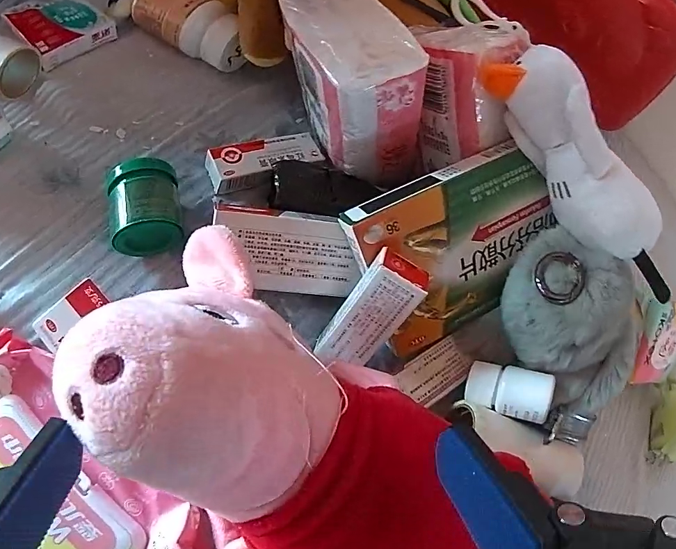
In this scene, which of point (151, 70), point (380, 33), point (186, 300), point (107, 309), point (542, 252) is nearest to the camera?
point (107, 309)

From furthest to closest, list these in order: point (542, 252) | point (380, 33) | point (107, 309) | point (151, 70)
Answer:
point (151, 70)
point (542, 252)
point (380, 33)
point (107, 309)

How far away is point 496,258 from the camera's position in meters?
0.234

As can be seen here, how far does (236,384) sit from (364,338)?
0.120m

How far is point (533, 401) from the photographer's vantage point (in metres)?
0.208

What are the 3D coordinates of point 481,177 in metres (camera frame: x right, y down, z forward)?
(0.078, -0.051, 0.215)

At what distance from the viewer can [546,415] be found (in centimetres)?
20.6

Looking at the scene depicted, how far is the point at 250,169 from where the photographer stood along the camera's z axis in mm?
252

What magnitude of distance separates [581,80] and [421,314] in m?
0.156

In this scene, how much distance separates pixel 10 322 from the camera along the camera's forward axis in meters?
0.181

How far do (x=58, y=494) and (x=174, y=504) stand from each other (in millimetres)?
80

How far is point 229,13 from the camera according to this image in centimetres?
27.3

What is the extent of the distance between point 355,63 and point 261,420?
0.537ft

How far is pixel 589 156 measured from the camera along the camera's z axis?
0.589 ft

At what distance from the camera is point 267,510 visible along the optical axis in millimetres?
113

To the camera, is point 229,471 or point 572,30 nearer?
point 229,471

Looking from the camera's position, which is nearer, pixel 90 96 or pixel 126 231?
pixel 126 231

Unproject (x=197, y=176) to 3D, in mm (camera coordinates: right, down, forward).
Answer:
(-88, -64, 258)

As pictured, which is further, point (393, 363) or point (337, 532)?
point (393, 363)

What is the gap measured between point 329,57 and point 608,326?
0.194 meters

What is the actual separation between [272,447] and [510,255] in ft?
0.610

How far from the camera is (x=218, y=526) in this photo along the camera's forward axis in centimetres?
14.3

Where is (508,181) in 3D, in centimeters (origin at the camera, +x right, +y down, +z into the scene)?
(9.5, -5.1, 21.9)
